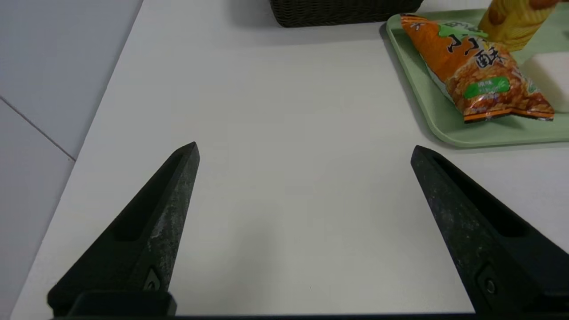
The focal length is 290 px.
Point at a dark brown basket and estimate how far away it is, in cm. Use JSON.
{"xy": [297, 12], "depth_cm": 44.4}
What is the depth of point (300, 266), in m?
0.261
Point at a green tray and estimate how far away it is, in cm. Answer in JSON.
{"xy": [510, 130], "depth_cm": 33.4}
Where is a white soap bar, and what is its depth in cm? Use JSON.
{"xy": [546, 67], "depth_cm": 35.2}
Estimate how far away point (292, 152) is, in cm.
33.2
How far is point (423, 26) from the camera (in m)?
0.391
